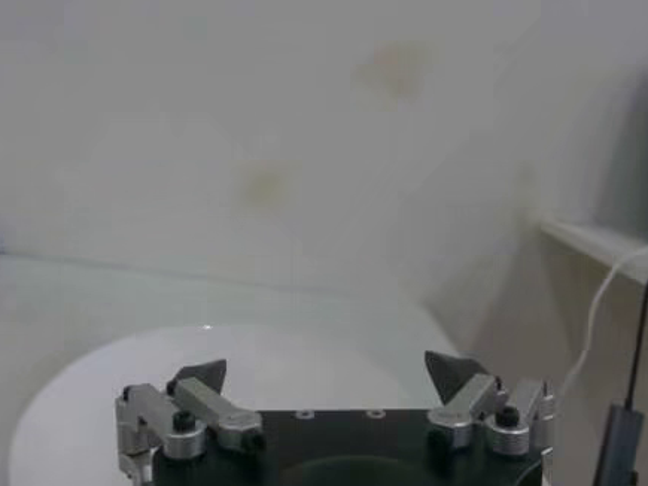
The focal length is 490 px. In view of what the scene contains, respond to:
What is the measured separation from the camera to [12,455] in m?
0.292

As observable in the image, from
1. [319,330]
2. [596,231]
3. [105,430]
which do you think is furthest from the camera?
[596,231]

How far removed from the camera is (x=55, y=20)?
61.7 centimetres

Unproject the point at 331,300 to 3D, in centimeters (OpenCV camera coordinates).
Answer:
(1.0, 8.1, 69.4)

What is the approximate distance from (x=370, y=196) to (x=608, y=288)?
0.392 metres

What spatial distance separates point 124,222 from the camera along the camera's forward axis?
0.669m

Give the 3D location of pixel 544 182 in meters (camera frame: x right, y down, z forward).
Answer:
(0.314, -0.086, 0.711)

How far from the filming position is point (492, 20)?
65.0 centimetres

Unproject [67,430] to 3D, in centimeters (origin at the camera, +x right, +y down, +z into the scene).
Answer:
(-18.4, 13.4, 34.0)

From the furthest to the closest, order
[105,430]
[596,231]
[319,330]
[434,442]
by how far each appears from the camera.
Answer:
1. [596,231]
2. [319,330]
3. [105,430]
4. [434,442]

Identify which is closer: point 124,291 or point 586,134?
point 124,291

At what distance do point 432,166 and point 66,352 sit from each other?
508 millimetres

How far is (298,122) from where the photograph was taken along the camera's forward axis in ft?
2.165

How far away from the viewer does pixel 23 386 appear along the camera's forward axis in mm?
405

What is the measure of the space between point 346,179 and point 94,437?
1.485 ft

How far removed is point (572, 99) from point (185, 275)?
1.936 ft

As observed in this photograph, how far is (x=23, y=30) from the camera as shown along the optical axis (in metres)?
0.618

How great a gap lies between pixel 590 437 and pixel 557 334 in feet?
0.638

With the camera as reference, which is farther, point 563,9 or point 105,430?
point 563,9

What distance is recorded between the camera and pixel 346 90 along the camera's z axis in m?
0.655

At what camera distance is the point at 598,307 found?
756 mm

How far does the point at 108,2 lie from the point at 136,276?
0.352m

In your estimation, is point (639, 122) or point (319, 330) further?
point (639, 122)
